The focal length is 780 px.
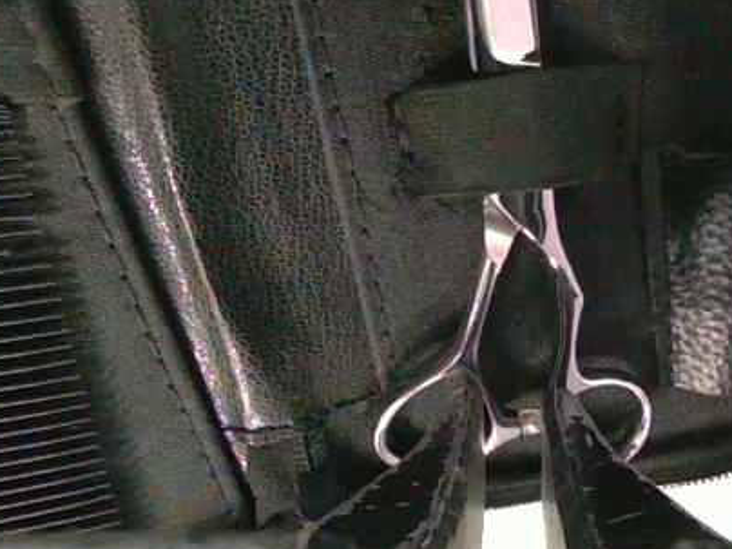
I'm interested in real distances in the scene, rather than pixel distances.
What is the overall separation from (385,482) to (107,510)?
7.6 cm

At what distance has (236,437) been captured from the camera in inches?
6.07

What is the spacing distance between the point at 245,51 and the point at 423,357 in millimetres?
63

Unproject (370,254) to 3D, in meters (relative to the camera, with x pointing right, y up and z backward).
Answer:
(0.001, 0.003, -0.137)

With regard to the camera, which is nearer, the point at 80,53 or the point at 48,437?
the point at 80,53

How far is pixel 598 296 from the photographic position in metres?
0.140

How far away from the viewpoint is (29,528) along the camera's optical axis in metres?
0.148

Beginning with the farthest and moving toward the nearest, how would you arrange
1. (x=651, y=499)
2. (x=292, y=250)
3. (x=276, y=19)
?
(x=292, y=250), (x=276, y=19), (x=651, y=499)

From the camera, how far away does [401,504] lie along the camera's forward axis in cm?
8.8

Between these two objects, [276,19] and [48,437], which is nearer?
[276,19]

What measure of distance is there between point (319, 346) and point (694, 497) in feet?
0.337

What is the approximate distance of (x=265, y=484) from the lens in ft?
0.511

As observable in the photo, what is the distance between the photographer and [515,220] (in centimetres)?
13.4

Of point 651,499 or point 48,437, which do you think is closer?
point 651,499

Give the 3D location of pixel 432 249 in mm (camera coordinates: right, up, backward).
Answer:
(12, 4, -138)

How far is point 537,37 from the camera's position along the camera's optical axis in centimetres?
11.7

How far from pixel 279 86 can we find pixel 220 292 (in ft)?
0.120

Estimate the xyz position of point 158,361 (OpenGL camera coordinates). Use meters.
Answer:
(-0.035, -0.015, -0.143)

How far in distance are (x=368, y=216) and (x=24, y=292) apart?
0.178ft

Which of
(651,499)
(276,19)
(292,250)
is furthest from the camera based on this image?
(292,250)

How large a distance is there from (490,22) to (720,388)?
8.5 centimetres

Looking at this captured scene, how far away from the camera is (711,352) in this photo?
0.141 metres

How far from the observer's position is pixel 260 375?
145mm
